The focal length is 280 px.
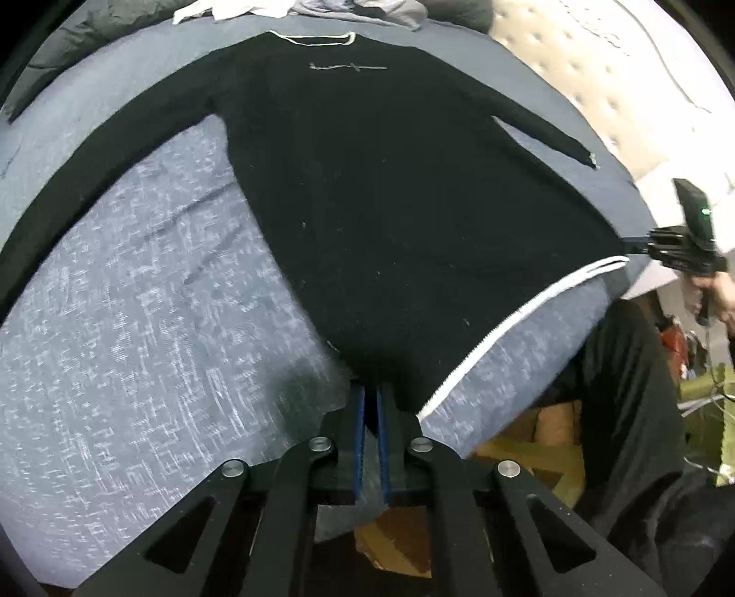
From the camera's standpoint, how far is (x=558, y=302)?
0.948 feet

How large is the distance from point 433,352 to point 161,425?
19.7 centimetres

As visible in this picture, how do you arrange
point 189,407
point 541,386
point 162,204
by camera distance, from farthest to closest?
point 541,386, point 162,204, point 189,407

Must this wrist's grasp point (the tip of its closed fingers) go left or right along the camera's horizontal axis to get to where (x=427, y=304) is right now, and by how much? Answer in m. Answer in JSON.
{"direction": "right", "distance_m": 0.043}

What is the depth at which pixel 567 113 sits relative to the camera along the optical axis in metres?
0.56

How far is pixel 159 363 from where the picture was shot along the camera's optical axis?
0.525 feet

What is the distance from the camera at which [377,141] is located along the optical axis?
0.27m

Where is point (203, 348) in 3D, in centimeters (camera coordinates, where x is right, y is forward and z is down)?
(-11.7, 17.5, 2.5)

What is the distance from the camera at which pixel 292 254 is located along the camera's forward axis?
8.42 inches

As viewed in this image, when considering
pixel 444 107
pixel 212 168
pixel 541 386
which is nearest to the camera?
pixel 212 168

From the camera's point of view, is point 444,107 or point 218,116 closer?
point 218,116

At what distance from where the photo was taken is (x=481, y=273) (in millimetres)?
226

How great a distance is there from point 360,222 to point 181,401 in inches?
7.60

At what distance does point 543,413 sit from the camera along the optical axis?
30.56 inches

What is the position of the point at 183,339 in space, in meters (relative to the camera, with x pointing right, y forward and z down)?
(-0.134, 0.172, 0.019)

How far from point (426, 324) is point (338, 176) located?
155 mm

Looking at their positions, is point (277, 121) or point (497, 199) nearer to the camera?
point (277, 121)

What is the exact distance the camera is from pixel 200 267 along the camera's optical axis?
19.4 cm

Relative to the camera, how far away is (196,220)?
203 millimetres

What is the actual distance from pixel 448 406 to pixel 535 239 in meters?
0.20

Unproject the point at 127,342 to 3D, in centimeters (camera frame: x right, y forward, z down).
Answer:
(-18.3, 15.5, 2.3)

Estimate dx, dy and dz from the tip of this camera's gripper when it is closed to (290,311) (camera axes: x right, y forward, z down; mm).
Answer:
(-57, 70, -36)

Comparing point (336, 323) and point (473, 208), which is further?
point (473, 208)

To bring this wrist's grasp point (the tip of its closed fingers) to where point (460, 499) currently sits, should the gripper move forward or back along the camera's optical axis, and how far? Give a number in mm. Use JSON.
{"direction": "back", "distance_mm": 79}

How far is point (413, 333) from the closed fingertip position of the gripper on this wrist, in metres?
0.07

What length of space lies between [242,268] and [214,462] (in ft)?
0.48

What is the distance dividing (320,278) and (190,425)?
0.14 meters
